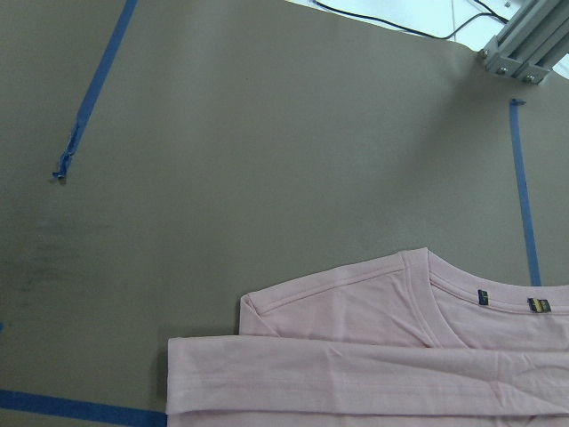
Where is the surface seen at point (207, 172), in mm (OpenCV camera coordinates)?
(-63, -36, 336)

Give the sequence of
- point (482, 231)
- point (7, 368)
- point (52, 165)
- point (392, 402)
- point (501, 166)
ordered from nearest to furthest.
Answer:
point (7, 368) → point (392, 402) → point (52, 165) → point (482, 231) → point (501, 166)

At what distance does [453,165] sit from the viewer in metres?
0.391

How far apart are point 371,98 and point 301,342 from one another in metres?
0.244

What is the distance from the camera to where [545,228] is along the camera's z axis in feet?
1.256

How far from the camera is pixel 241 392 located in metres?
0.271

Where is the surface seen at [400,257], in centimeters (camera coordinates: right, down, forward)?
(9.5, 3.4, 33.9)

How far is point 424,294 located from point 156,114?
10.45 inches

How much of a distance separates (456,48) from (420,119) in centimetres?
12.0

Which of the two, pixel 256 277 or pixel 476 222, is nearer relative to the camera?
pixel 256 277

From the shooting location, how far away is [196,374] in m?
0.269

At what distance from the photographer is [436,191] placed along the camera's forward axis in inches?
14.76

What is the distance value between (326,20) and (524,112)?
23.1 centimetres

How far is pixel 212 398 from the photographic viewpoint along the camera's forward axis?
0.871ft

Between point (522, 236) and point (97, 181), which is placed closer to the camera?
point (97, 181)

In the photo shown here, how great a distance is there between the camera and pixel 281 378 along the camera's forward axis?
281 mm

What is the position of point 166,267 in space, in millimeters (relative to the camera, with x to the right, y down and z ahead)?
(-85, 37, 298)

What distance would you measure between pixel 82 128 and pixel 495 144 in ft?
1.251

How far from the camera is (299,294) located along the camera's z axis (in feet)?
1.014

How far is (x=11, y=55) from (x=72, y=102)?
0.069 metres

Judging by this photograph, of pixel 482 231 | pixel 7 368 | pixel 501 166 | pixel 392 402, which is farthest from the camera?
pixel 501 166

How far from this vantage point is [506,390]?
1.019 feet

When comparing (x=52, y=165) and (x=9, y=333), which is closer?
(x=9, y=333)
